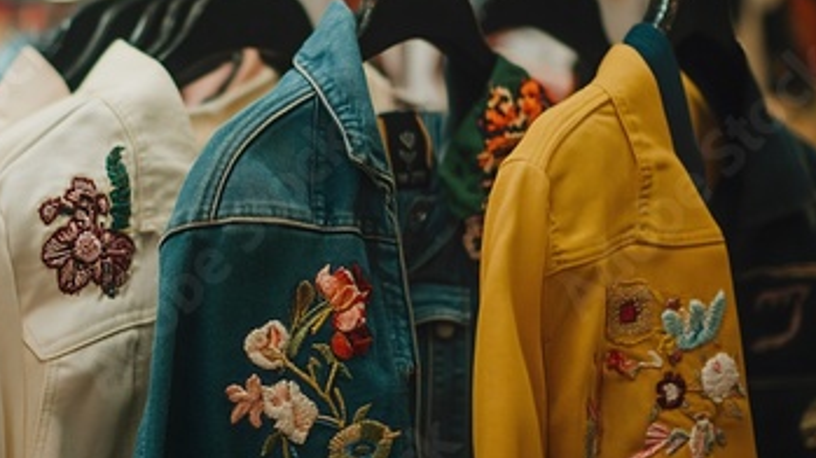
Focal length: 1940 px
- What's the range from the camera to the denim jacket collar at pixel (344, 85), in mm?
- 1559 mm.
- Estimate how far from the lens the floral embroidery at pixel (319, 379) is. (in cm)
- 151.5 cm.
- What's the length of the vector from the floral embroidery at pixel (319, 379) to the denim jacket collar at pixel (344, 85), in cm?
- 23.8 cm.
